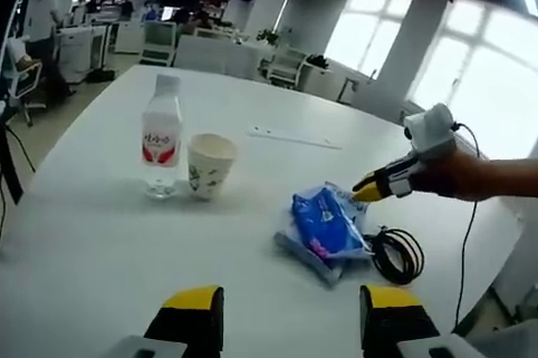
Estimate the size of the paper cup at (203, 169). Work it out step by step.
Physical size: about 9.2 cm
Edge pixels: (193, 193), (219, 136)
Size in pixels = sqrt((219 - 193)^2 + (193 - 136)^2) = 63 px
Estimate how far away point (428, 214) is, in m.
0.570
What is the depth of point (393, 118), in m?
2.843
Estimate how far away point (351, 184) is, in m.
0.538
